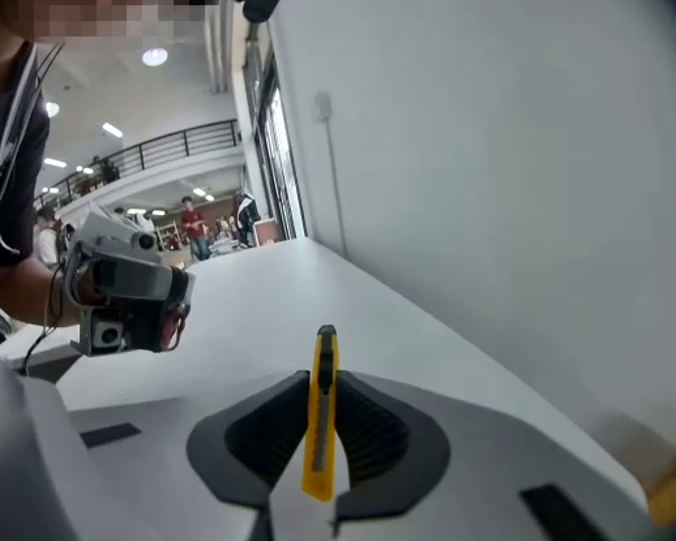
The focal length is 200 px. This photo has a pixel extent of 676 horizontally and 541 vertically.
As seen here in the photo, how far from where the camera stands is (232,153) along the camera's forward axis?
4.140 m

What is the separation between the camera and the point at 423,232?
417mm

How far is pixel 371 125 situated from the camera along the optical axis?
450 mm

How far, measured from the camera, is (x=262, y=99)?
2131 millimetres

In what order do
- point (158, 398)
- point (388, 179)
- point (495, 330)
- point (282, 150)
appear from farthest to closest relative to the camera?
1. point (282, 150)
2. point (388, 179)
3. point (495, 330)
4. point (158, 398)

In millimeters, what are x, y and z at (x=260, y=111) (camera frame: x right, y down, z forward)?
(-1145, -2468, 2411)

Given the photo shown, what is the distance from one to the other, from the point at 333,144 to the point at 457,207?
20.23 inches

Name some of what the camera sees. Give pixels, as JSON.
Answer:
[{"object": "utility knife", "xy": [321, 417]}]

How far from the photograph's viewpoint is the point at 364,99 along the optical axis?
42.9cm

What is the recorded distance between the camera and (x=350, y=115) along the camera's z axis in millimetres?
505

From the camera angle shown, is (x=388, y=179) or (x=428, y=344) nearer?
(x=428, y=344)

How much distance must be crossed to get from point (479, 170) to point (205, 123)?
6126 mm

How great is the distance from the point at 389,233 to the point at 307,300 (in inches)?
11.07

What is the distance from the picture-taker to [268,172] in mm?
3104

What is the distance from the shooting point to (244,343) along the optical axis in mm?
313

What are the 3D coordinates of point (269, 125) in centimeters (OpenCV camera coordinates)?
(-94.7, -209.6, 236.2)

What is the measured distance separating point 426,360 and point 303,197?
99.0 centimetres

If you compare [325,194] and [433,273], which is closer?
[433,273]
